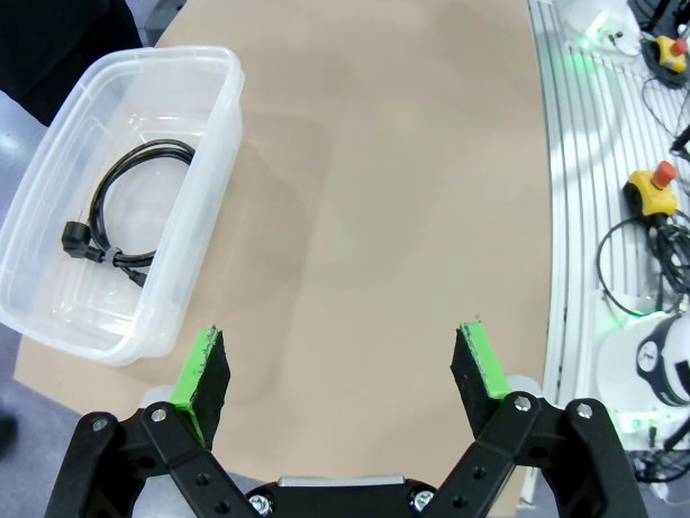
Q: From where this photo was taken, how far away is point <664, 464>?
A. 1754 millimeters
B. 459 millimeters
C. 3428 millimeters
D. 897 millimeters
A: B
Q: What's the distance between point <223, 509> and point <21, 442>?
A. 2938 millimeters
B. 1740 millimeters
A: B
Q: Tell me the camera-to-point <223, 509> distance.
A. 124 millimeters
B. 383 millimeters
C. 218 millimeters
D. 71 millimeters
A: D
